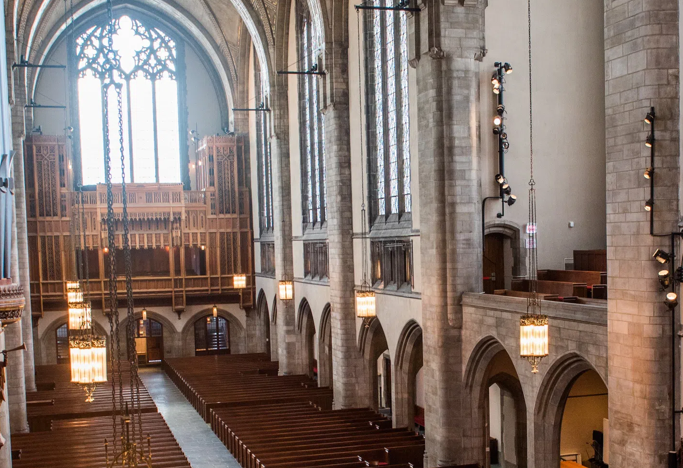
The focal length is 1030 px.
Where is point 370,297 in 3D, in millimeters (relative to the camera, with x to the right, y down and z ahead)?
(665, 1449, 23569)

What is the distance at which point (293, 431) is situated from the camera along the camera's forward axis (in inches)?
897

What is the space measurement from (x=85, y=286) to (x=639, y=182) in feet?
85.4

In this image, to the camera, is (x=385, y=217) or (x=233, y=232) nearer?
(x=385, y=217)

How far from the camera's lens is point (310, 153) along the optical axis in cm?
3105

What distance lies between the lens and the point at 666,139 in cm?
1277

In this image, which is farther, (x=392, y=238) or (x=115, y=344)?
(x=392, y=238)

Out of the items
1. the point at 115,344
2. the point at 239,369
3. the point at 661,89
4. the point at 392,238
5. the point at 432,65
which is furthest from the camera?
the point at 239,369

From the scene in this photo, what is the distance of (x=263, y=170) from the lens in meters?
38.0

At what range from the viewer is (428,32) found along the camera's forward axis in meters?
19.2

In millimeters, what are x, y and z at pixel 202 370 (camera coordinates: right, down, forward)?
(-4578, 4556, 34441)

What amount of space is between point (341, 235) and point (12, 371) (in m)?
8.20

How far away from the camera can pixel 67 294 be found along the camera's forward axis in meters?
27.4

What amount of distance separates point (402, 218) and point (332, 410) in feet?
18.7

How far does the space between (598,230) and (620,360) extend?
7.05 m

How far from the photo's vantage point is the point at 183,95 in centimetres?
4138

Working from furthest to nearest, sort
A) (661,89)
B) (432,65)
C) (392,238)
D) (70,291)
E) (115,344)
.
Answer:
1. (70,291)
2. (392,238)
3. (432,65)
4. (661,89)
5. (115,344)

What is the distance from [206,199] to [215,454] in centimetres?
1668

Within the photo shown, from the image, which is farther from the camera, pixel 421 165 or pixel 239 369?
pixel 239 369

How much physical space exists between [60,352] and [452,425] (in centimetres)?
2469

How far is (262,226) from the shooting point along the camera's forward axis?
3849 centimetres

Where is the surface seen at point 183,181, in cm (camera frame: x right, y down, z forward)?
(-604, -195, 4097)

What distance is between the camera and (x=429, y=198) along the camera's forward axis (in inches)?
762
